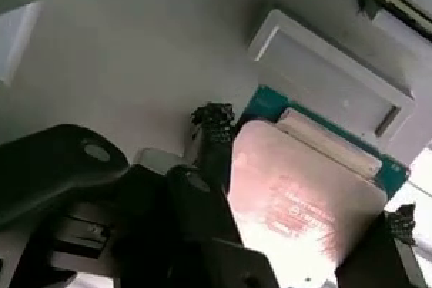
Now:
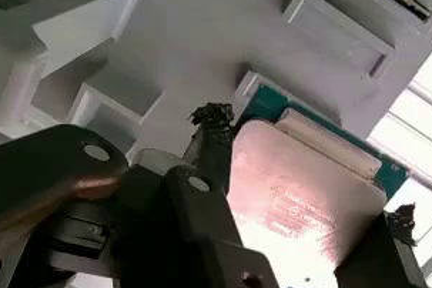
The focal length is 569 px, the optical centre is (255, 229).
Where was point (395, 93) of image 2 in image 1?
[412, 154]
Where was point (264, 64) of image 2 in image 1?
hidden
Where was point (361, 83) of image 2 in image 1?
hidden
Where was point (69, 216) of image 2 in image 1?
on the gripper
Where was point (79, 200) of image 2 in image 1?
on the gripper
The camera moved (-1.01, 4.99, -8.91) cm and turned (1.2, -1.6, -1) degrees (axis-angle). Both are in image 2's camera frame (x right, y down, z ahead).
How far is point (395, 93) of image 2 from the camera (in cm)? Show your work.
Match in image 1: (412, 154)
Lens distortion: small
Corrected for the turn = (412, 154) rotated by (-1.2, 1.6, 1) degrees = (430, 168)
Parallax in y = 168 - 93 = 75 px
Pixels from centre = 168 - 229 = -61 px
Depth = (focal length * move down - pixels from centre * move ahead) / parallax = (569 * 4.99 - (-61) * (-8.91)) / 75 = (2839.31 - 543.51) / 75 = 2295.8 / 75 = 30.6 cm
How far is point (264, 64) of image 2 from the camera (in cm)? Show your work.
Match in image 1: hidden, so can't triangulate
Depth by eye ~ 29.8 cm
